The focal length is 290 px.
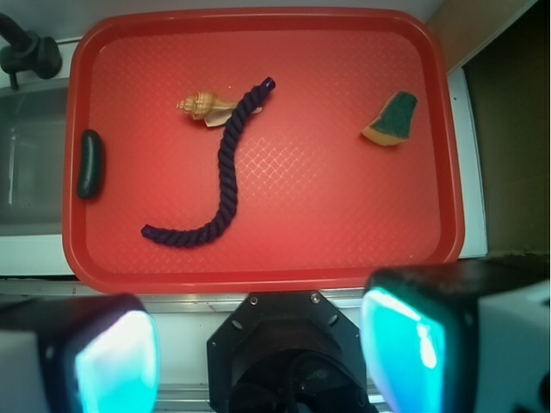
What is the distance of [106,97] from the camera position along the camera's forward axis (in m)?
0.301

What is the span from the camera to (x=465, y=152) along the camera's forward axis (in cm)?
31.8

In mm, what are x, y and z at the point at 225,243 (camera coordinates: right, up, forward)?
(-37, -33, 290)

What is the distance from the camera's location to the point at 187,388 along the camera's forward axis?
0.289 m

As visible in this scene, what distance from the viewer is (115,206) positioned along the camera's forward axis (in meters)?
0.292

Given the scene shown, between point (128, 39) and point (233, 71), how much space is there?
12.8cm

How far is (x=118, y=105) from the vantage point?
0.986ft

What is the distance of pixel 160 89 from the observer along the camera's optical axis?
0.303 metres

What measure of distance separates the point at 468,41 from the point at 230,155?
0.270m

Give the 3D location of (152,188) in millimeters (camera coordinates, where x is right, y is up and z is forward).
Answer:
(-114, 24, 294)

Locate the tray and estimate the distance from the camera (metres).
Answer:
(345,259), 0.291 metres

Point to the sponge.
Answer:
[393, 119]

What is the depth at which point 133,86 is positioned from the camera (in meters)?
0.302

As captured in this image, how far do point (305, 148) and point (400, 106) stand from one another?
4.36 inches

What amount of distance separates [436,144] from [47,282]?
451mm

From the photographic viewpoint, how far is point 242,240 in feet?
0.954
